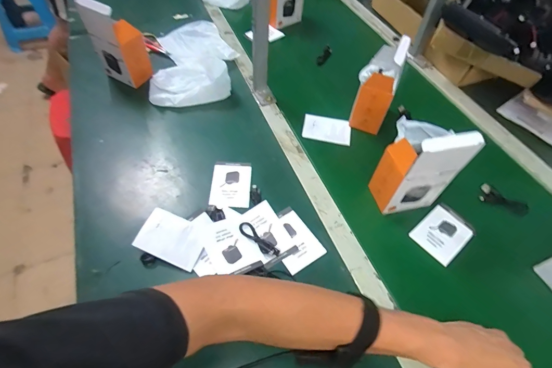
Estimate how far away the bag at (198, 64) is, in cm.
77.3
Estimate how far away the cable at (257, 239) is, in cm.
50.9
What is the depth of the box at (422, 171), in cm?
51.7
